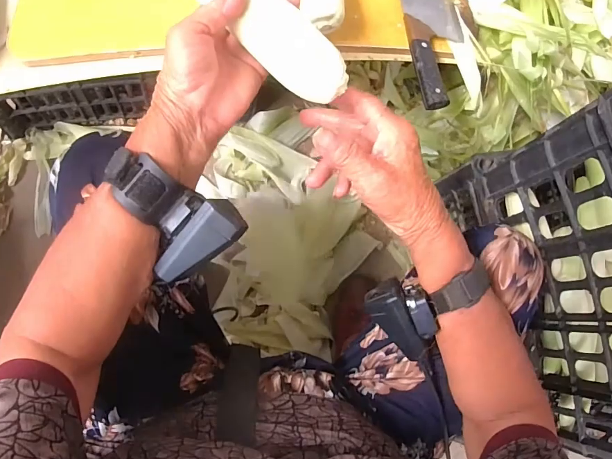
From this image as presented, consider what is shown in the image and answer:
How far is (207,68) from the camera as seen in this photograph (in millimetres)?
254

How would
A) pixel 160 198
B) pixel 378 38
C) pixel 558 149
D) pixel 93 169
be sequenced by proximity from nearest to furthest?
pixel 160 198
pixel 93 169
pixel 558 149
pixel 378 38

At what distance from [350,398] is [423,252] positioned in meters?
0.173

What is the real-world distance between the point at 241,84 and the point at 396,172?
0.127 m

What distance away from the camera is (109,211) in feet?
0.823

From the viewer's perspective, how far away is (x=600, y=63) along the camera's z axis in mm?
545

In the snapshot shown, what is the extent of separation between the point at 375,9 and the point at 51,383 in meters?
0.522

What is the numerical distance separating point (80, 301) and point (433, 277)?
0.252m

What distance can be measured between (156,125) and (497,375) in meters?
0.324

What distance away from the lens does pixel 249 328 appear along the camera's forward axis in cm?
64.1

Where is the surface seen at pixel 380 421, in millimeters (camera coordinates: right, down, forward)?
(73, 188, 383)

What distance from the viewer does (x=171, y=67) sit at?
250mm

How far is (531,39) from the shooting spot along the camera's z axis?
461 millimetres

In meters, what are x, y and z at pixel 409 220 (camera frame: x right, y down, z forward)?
(0.076, -0.006, 0.306)

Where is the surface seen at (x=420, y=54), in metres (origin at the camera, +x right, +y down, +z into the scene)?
(0.139, -0.205, 0.464)

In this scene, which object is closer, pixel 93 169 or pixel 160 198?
pixel 160 198

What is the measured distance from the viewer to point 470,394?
324 millimetres

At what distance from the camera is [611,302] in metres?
0.510

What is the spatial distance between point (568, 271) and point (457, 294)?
282mm

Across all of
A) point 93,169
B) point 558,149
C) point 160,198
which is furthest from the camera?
point 558,149

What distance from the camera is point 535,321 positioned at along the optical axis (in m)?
0.509
